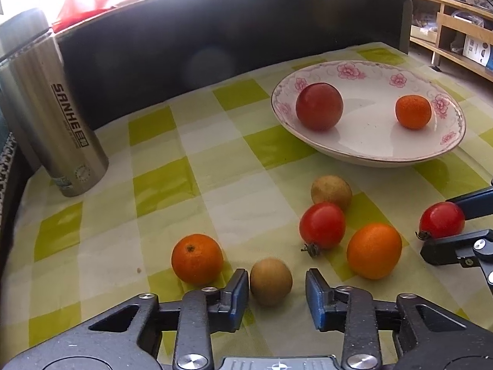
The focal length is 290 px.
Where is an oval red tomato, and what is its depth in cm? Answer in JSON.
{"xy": [323, 223], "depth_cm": 17.2}
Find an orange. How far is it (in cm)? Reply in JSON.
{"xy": [375, 248], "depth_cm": 15.4}
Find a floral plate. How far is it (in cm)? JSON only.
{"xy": [368, 136], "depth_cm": 24.7}
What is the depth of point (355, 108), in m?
0.278
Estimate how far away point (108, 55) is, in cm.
25.3
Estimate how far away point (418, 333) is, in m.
0.068
